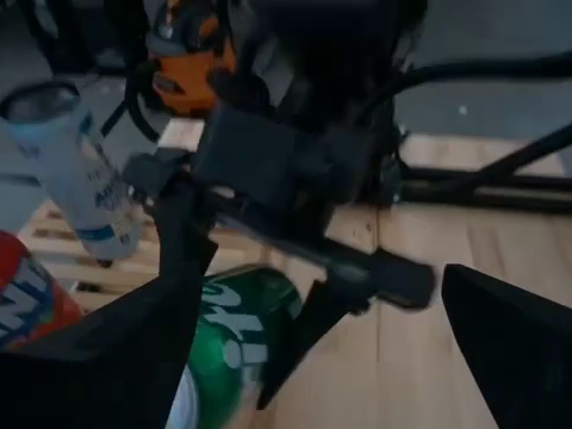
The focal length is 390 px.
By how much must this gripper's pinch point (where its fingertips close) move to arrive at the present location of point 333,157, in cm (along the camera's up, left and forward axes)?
(4.3, -0.6, 4.8)

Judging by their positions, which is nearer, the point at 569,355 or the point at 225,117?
the point at 569,355

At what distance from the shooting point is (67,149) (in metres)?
0.277

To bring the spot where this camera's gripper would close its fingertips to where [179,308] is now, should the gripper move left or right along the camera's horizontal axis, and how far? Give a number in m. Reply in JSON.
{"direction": "left", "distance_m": 0.037}

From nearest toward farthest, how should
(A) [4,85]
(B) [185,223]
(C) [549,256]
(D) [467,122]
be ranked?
1. (B) [185,223]
2. (C) [549,256]
3. (D) [467,122]
4. (A) [4,85]

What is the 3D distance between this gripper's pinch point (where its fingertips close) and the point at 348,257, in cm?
8.6

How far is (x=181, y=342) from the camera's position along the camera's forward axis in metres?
0.091

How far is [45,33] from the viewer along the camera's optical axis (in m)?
2.518

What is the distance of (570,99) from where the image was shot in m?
2.328

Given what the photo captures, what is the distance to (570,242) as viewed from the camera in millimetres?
572

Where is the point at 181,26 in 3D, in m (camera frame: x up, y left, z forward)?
(0.956, 0.530, 1.980)

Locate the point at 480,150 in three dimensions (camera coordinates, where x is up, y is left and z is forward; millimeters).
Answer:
(121, -369, 719)

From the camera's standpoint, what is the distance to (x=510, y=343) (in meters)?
0.079

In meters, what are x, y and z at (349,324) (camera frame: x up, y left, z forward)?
(-0.143, -0.083, 0.497)

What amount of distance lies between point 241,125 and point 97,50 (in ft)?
9.282

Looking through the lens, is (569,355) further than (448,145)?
No

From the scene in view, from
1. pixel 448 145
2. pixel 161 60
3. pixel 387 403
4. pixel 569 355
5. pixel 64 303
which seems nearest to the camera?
pixel 569 355

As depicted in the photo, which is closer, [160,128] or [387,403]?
[387,403]

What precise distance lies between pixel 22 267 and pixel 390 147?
47.5cm

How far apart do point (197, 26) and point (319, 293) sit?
2147 mm

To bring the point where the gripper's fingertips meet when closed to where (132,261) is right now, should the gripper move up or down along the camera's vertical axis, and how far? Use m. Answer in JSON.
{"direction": "down", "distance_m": 0.024}

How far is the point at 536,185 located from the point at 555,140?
0.449 ft

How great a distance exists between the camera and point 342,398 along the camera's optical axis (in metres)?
0.436

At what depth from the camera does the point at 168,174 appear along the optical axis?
212 mm

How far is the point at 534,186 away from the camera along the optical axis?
24.95 inches

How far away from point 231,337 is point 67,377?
11.0 centimetres

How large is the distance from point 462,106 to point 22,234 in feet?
8.003
